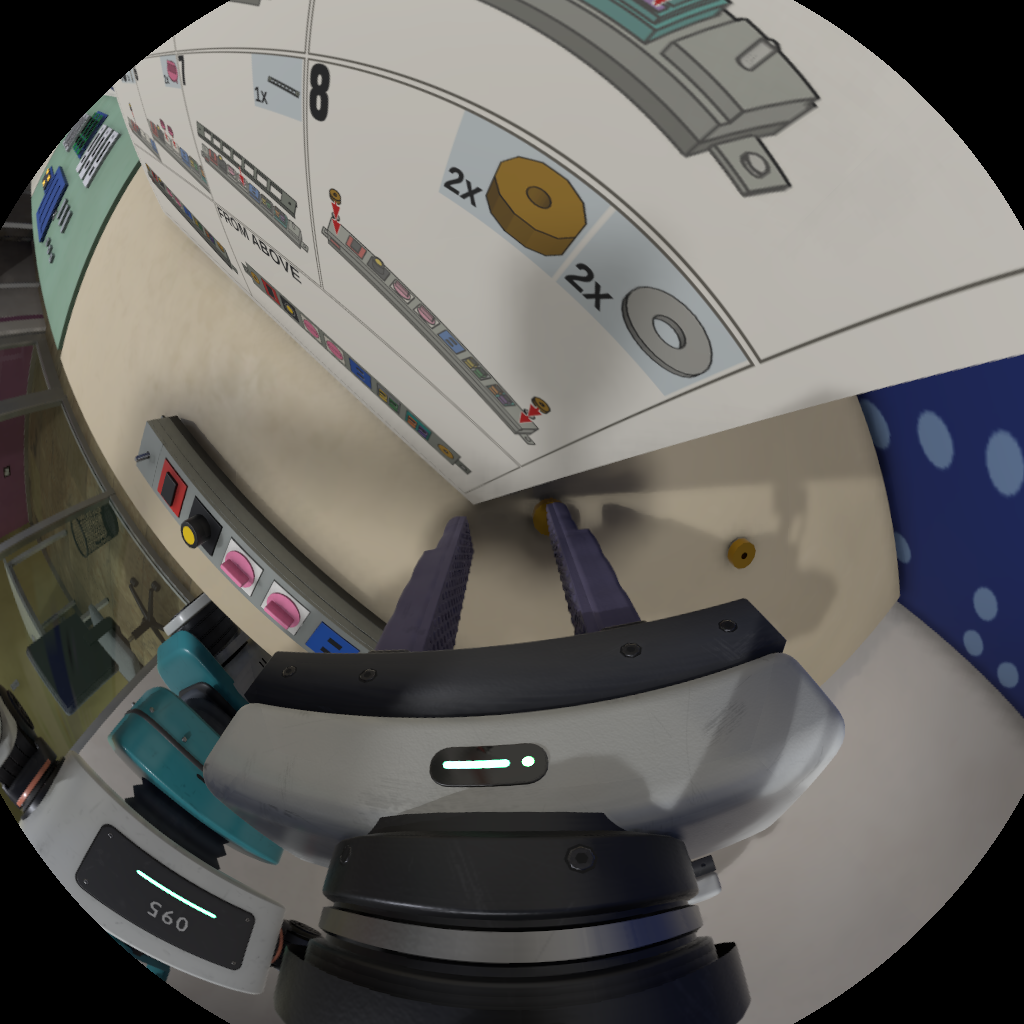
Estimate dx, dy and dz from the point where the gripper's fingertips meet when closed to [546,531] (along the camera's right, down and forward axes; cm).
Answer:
(2.6, 0.4, 4.2)

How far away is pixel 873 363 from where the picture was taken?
0.090ft

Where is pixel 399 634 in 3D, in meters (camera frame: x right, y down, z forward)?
(-0.035, 0.038, 0.101)

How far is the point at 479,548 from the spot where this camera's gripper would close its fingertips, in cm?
6.8

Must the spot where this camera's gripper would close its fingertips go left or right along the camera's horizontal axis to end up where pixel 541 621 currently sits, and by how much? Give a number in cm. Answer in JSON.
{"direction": "right", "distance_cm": 2.7}

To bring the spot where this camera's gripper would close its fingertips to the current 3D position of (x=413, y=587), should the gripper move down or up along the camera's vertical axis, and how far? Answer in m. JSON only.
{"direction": "down", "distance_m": 0.019}

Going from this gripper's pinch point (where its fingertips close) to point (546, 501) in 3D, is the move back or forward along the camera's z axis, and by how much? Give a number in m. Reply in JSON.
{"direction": "forward", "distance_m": 0.038}

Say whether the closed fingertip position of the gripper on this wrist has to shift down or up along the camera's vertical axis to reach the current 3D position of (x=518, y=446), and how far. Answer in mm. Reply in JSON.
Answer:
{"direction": "up", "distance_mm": 34}

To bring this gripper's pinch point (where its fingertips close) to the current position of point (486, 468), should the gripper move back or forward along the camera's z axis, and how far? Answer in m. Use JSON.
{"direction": "back", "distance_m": 0.037}

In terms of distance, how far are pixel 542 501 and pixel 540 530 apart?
0.068 ft

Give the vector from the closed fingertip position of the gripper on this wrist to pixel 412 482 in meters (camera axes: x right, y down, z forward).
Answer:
(-0.072, -0.031, 0.044)

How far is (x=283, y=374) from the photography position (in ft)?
0.73

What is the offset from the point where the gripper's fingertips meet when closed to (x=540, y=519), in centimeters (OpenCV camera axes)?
(2.2, -0.4, 3.9)

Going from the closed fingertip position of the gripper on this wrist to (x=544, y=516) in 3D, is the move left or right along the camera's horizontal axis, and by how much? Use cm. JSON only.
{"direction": "right", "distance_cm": 2.4}

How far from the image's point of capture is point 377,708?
60 millimetres

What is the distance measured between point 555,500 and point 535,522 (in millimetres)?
21

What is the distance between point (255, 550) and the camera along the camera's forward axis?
0.23m

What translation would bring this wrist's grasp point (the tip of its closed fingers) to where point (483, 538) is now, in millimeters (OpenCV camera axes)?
(-20, 10, 58)

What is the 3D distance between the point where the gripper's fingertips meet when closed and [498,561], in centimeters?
7.1
